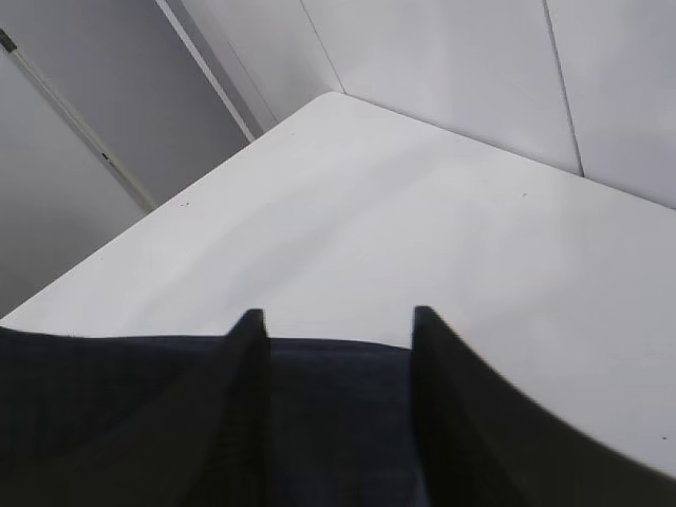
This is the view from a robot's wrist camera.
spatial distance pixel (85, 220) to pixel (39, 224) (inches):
3.8
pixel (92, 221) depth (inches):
51.3
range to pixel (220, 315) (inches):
20.4
